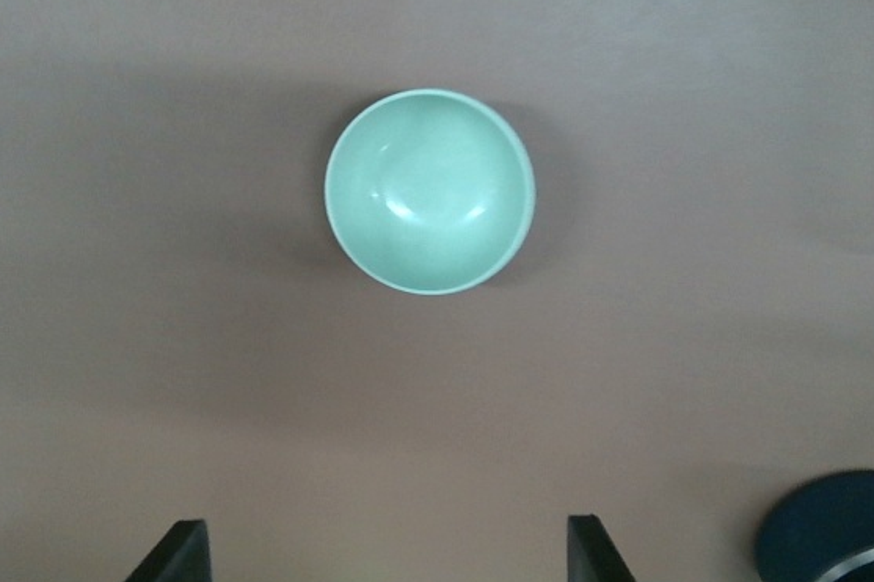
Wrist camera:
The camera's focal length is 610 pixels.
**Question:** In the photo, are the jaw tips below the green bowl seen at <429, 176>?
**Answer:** yes

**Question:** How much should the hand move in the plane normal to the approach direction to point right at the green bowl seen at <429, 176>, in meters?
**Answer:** 0.012 m right; 0.118 m up

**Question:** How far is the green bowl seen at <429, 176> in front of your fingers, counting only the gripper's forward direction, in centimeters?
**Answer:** approx. 27.7 cm

